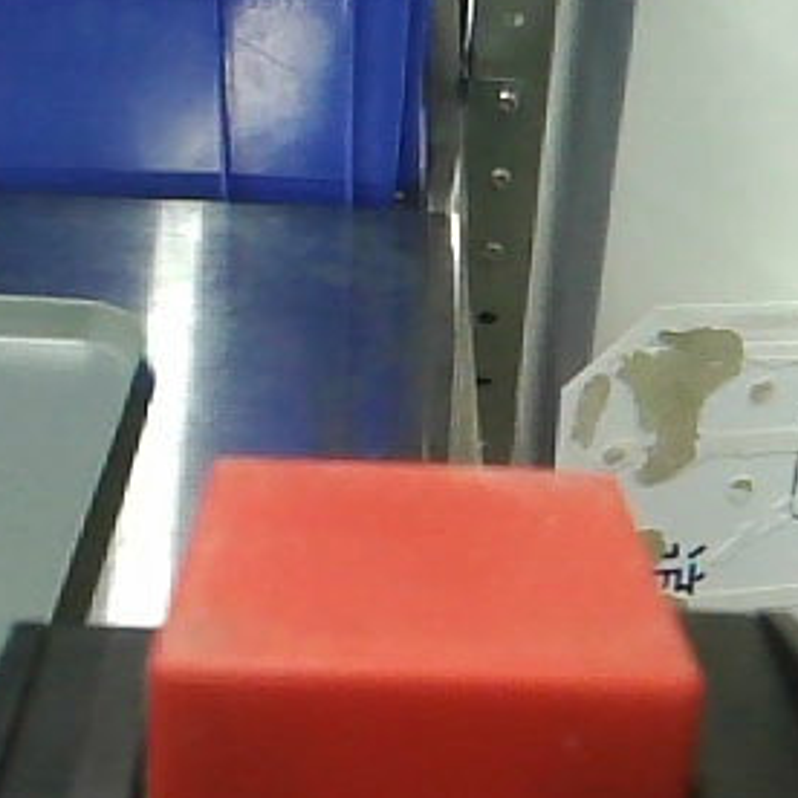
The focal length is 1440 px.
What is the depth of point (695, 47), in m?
0.913
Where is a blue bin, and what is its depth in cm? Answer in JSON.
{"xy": [203, 27], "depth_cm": 68.8}
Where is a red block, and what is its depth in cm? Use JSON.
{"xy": [429, 701], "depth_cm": 8.6}
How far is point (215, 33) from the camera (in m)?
0.691
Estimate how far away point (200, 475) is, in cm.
52.4
